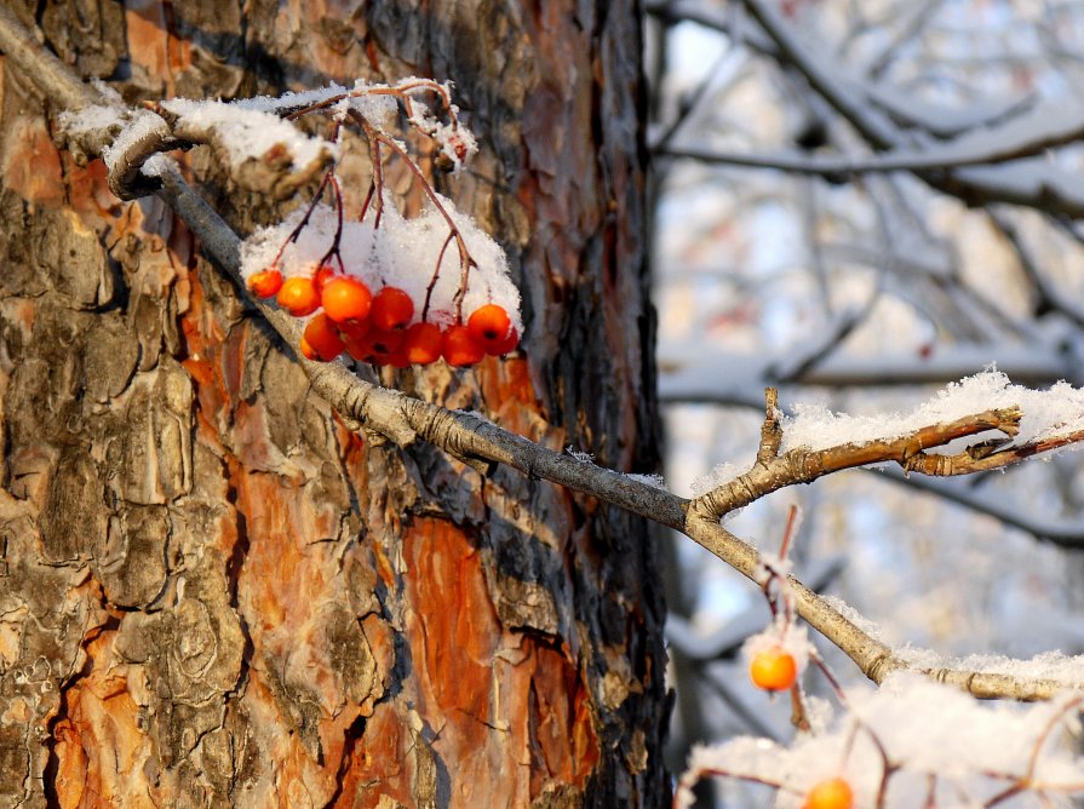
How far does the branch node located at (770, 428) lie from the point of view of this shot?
around 34.2 centimeters
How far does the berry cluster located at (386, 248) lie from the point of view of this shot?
around 39.0 centimeters
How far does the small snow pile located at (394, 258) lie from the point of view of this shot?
around 39.1 centimeters
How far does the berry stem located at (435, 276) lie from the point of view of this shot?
around 38.8 centimeters
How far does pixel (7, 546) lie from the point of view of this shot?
around 42.6 centimeters
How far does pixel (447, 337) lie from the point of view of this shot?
around 39.4 centimeters
